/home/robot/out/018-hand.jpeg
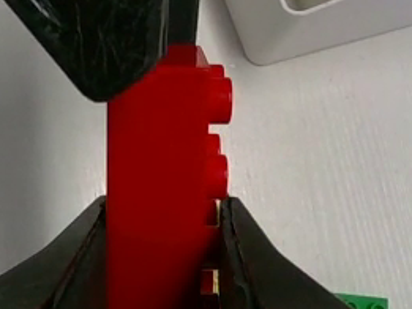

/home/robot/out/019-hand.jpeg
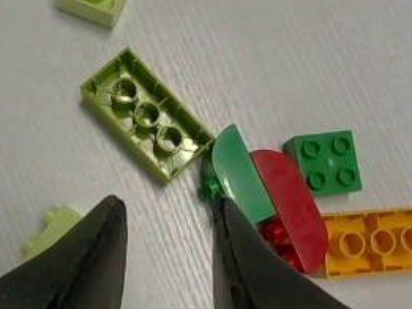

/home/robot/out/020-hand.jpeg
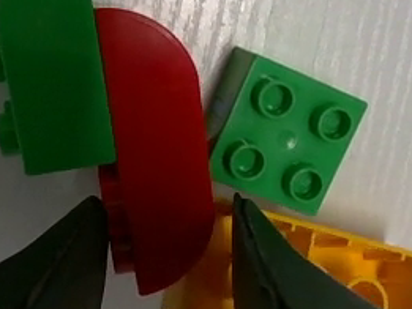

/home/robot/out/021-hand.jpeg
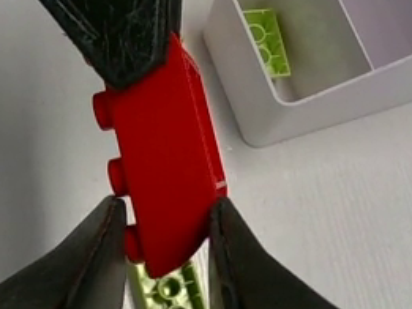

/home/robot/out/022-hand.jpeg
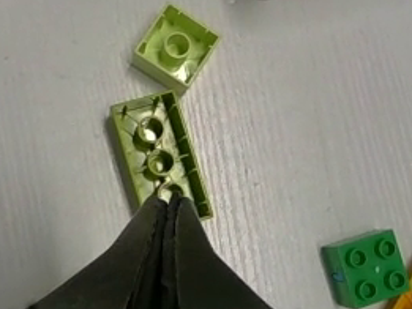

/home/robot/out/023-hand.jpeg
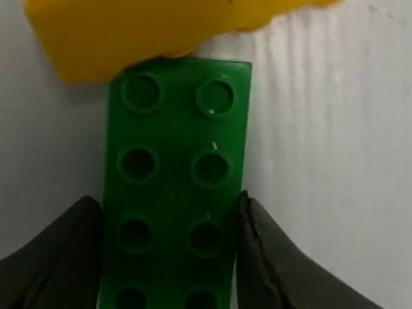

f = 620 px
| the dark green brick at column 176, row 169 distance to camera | 5 inches |
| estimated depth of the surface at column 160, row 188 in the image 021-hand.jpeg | 5 inches |
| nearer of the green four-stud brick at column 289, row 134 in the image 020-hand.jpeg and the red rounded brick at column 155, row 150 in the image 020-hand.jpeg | the red rounded brick |
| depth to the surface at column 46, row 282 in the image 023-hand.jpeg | 4 inches |
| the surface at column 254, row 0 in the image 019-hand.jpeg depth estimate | 14 inches |
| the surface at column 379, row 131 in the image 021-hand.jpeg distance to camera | 16 inches |
